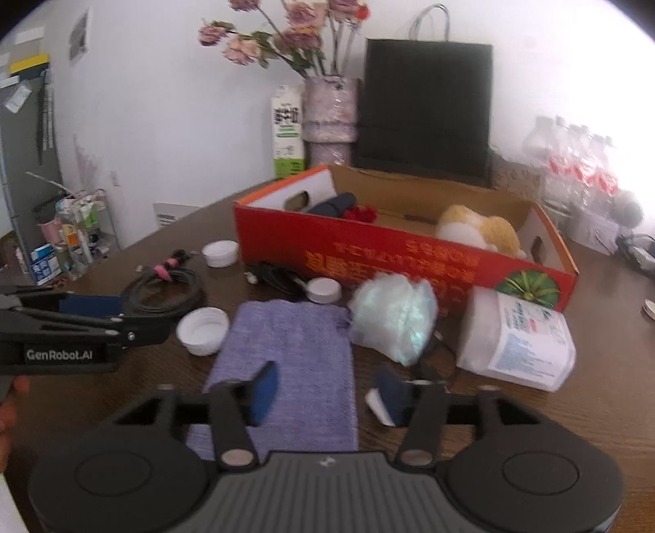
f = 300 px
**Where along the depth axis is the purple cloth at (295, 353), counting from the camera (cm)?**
21.5 cm

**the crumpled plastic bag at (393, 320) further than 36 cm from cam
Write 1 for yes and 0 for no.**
0

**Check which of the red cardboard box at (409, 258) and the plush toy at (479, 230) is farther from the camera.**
the plush toy

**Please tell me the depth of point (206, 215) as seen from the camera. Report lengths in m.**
0.488 m

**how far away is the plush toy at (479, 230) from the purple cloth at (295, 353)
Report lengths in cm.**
23.5 cm

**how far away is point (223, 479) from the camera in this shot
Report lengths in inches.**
1.9 in

